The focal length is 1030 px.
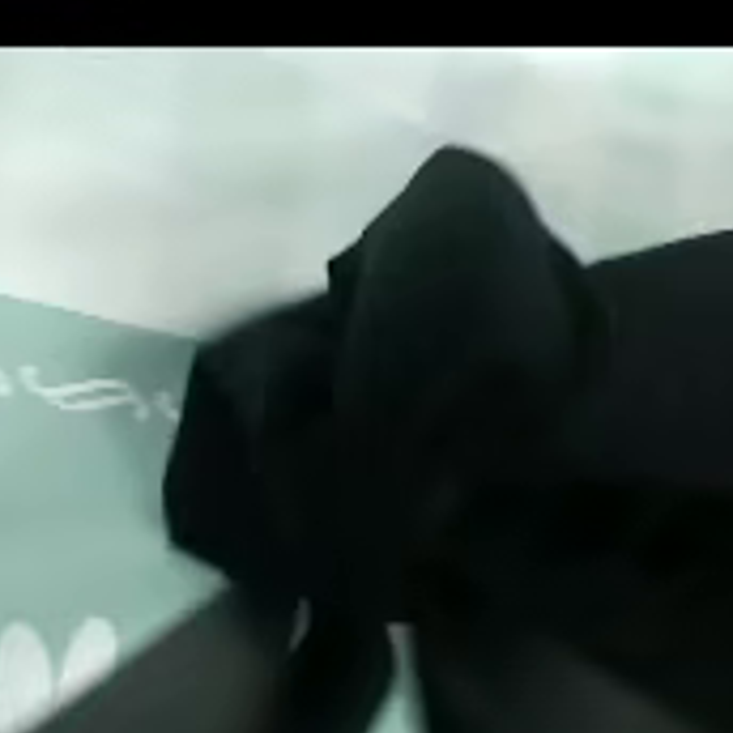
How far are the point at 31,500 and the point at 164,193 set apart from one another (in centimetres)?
8.1

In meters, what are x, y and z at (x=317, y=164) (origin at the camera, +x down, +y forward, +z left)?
(-0.055, 0.281, 0.013)

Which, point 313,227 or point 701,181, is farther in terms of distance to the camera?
point 701,181

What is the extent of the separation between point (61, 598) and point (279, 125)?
133mm

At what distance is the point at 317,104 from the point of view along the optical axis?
11.10 inches

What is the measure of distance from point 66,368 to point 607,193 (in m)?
0.20

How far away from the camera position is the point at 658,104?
36.9 cm

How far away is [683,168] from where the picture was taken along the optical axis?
0.38 m

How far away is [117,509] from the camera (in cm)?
24.3

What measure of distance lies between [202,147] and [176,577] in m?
0.11

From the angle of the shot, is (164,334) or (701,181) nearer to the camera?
(164,334)

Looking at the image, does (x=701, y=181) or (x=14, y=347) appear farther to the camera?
(x=701, y=181)

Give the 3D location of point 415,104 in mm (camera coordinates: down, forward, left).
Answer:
(-76, 302, -14)

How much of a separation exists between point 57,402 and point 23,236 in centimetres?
3.8

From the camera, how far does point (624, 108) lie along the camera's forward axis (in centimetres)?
35.8

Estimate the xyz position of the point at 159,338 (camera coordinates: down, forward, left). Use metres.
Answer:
(-0.007, 0.251, 0.051)

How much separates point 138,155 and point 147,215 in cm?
1.4

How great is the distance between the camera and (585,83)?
0.35 metres

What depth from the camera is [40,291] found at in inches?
9.23

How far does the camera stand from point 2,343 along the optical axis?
0.23 m

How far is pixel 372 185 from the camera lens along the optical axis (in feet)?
0.96
